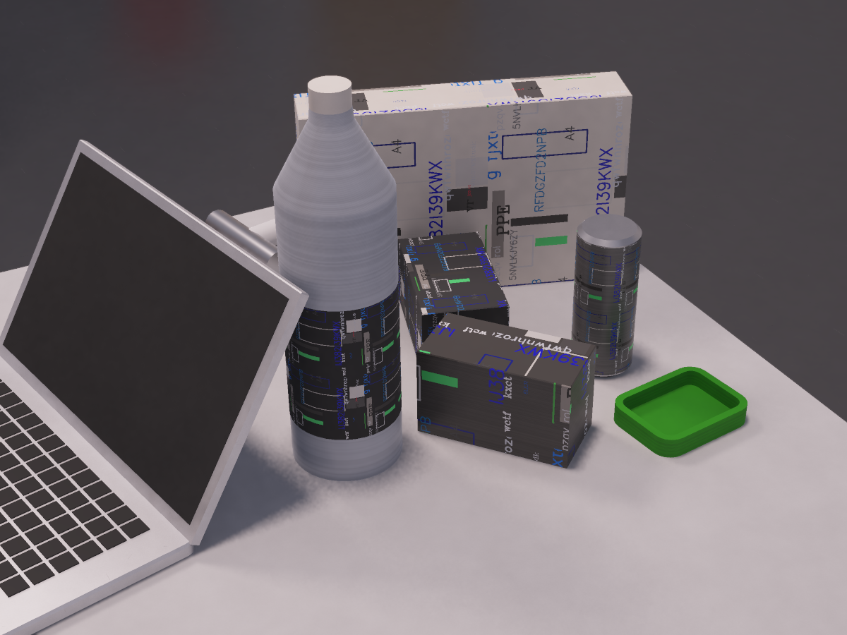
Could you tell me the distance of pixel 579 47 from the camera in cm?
368.6

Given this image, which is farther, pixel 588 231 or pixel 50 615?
pixel 588 231

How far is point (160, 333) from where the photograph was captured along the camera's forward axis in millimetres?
1101

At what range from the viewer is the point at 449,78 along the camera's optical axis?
11.566 feet

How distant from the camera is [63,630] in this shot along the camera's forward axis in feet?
3.22

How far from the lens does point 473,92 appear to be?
1279mm

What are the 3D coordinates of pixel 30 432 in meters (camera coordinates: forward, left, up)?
(1.151, 0.314, -0.092)

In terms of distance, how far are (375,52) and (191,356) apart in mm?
2696

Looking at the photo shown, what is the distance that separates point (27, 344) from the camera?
122.0 cm

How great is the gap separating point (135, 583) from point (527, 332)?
0.36m

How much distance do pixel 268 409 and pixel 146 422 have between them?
130 millimetres

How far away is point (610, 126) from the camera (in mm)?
1283

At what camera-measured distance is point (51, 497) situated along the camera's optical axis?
3.550ft

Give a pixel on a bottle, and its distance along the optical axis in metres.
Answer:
(344,291), 1.023 metres

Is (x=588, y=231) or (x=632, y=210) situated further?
(x=632, y=210)

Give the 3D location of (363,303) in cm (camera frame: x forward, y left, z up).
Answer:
(103.3, 4.3, 1.0)

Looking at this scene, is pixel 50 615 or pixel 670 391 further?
pixel 670 391

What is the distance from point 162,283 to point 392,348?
0.19 m
